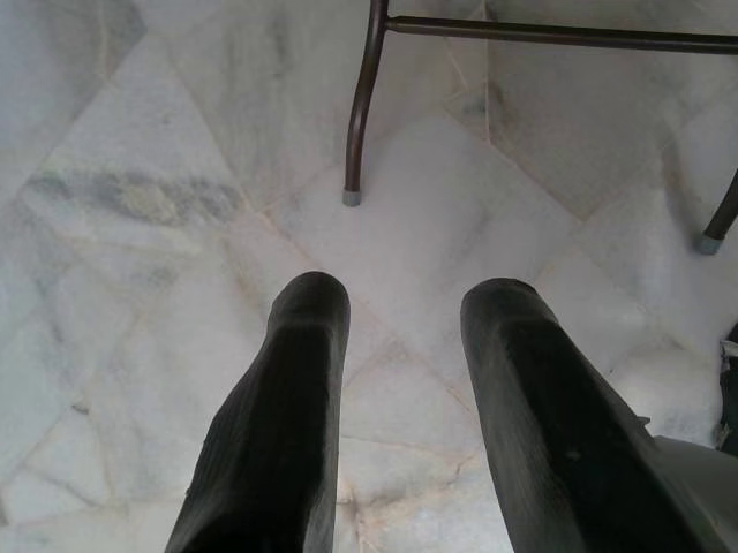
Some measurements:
Input: In the actual world, the dark metal desk leg at (360,115) is how far from the pale marble floor at (140,230)?
Output: About 41.2 cm
Input: quick q: the surface at (589,286) under 30 cm from the cam? Answer yes or no.
Output: No
Input: Tell me the distance between the camera and the dark metal desk leg at (360,115).
Output: About 59.2 cm
Input: Is the surface at (513,517) at less than 4.1 cm from the camera? Answer yes or no.
Output: No
Input: Can you tell how far the pale marble floor at (140,230) is from the camera?
Output: About 75.5 cm
